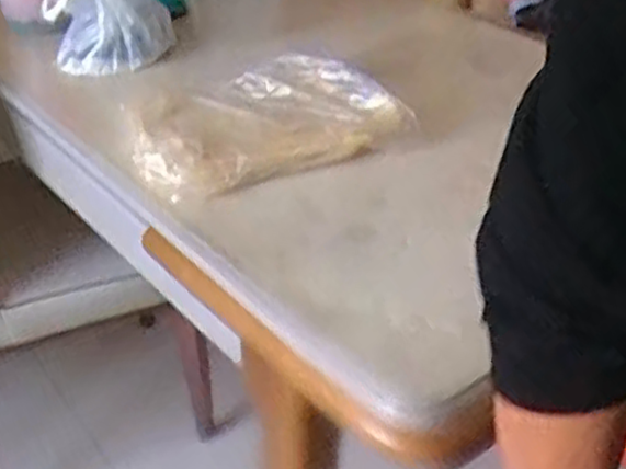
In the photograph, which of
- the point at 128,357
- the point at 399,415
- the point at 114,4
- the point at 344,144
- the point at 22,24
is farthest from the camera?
the point at 128,357

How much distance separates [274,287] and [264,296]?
1.6 centimetres

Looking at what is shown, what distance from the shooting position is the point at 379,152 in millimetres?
931

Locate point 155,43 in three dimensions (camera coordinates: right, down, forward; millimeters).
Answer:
(-227, -275, 1177)

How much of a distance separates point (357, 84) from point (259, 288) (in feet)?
1.182

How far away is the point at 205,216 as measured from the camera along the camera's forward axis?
0.830 metres

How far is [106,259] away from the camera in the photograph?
126.6 centimetres

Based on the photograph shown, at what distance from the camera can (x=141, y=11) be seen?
3.833 feet

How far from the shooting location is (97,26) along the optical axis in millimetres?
1171

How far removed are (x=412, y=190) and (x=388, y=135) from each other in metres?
0.092

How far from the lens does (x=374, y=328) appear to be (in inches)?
27.46

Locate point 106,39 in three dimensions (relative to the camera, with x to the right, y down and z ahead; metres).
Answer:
(-0.277, -0.261, 1.097)

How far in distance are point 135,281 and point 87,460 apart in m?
0.629

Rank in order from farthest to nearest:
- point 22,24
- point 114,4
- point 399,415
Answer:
point 22,24 > point 114,4 > point 399,415

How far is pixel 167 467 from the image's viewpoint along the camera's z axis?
164.4cm

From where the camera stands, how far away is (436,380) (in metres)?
0.647

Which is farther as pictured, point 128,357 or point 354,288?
point 128,357

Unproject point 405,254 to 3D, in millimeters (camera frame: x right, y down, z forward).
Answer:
(89, 20, 804)

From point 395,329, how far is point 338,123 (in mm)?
330

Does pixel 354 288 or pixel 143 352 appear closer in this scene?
pixel 354 288

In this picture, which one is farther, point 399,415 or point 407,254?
point 407,254

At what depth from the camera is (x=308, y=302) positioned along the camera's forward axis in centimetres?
72.3

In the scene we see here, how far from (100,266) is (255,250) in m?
0.542
